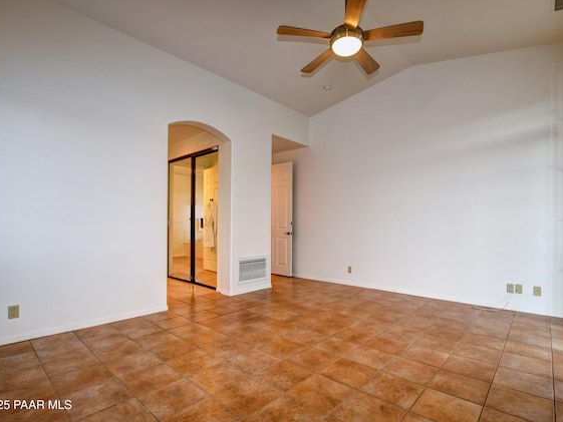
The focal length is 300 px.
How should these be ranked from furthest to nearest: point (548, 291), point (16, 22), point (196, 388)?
point (548, 291) → point (16, 22) → point (196, 388)

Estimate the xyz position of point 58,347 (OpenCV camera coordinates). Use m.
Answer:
(-2.07, 1.27, 2.91)

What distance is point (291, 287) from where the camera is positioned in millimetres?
5460

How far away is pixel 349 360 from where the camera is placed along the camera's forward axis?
8.40ft

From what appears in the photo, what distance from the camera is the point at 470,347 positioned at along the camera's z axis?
2.81 meters

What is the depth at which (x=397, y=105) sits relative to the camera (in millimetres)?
5019

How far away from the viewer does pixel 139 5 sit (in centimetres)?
323

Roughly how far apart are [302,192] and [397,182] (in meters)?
2.08

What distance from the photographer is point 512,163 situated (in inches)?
155

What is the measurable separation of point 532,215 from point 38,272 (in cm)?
578

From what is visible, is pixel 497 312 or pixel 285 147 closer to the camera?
pixel 497 312

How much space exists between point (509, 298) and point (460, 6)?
12.1 ft

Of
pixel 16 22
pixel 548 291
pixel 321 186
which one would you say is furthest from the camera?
pixel 321 186

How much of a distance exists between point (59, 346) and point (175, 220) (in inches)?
260

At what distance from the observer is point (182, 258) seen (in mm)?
9198

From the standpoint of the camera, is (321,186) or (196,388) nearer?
(196,388)

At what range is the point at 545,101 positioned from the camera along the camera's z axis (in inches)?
146

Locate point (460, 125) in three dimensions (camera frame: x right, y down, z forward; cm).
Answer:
(267, -128, 437)

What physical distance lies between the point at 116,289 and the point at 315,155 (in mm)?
4235

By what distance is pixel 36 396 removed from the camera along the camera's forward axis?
2115 mm

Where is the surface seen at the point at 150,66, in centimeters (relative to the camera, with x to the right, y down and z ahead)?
(-167, -185, 393)

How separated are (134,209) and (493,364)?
404cm

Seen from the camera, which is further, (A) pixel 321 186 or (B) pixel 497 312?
(A) pixel 321 186
